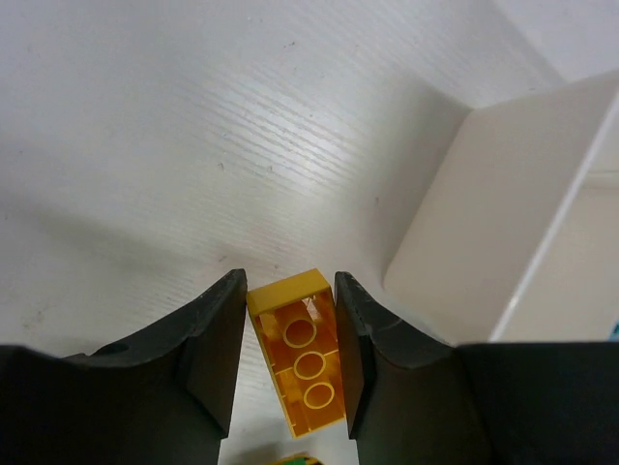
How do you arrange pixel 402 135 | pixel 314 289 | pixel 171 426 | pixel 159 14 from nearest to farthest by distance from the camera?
1. pixel 171 426
2. pixel 314 289
3. pixel 159 14
4. pixel 402 135

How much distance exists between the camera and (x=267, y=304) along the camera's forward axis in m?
0.14

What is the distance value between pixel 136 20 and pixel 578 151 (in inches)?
7.37

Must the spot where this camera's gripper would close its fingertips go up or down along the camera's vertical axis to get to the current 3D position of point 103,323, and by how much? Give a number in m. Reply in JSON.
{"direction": "down", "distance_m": 0.024}

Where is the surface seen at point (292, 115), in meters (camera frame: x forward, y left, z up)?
(0.194, 0.010, 0.063)

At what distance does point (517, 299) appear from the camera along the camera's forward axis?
0.459ft

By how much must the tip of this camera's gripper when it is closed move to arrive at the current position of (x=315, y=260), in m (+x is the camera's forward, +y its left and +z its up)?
(0.066, -0.008, 0.004)

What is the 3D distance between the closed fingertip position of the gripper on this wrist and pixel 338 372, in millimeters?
42

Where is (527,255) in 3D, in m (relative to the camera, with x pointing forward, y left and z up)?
(0.142, -0.081, -0.007)

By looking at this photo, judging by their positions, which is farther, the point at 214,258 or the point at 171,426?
the point at 214,258

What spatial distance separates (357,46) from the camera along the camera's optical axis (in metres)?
0.20

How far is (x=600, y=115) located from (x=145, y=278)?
0.670 ft

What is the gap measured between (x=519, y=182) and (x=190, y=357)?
15.1cm

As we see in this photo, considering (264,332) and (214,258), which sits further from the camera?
(214,258)

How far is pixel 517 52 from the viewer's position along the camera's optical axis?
245 millimetres

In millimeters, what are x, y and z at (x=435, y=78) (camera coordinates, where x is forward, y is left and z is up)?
(224, -74, 94)

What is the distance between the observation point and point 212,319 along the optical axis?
9.4 centimetres

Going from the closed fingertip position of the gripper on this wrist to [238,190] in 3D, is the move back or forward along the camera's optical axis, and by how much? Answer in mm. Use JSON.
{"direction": "forward", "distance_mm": 41}

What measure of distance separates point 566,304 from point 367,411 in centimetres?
22.0

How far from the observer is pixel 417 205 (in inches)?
9.20

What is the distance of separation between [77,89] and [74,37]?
0.066 feet

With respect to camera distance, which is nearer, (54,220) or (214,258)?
(54,220)

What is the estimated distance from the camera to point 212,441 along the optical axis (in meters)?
0.09

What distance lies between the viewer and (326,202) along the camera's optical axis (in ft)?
0.69

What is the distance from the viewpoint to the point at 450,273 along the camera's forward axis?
6.85 inches

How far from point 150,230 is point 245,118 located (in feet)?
0.23

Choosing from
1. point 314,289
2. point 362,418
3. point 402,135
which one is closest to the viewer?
point 362,418
